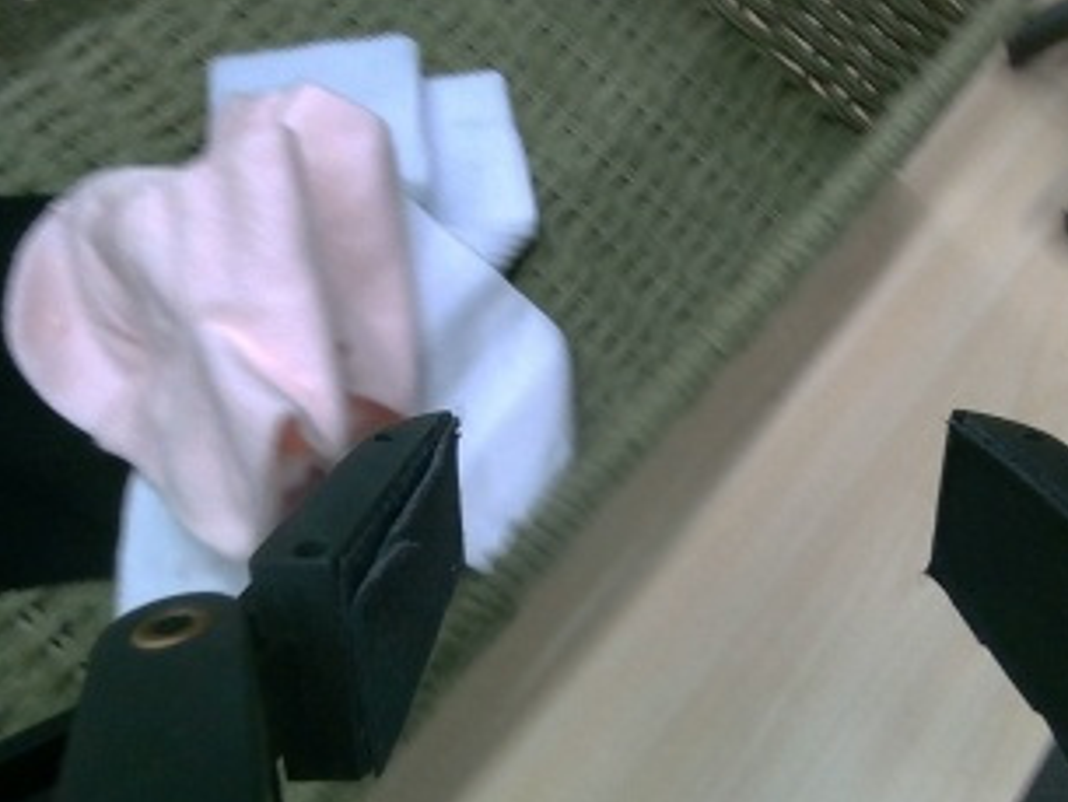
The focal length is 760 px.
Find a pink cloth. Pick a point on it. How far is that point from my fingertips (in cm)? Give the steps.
Where the fingertips would meet: at (692, 464), depth ≈ 11.4 cm
Pink cloth: at (211, 306), depth ≈ 17.7 cm
Forward = object depth - fingertip depth = 17.7 - 11.4 = 6.3 cm
Right of the fingertips ≈ -10.7 cm
Down from the fingertips ≈ -3.3 cm
Total distance = sqrt(forward^2 + right^2 + down^2) = sqrt(6.3^2 + (-10.7)^2 + (-3.3)^2) = 12.8 cm
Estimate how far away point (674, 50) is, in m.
0.30
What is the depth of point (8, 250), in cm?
22.2
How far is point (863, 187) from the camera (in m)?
0.16
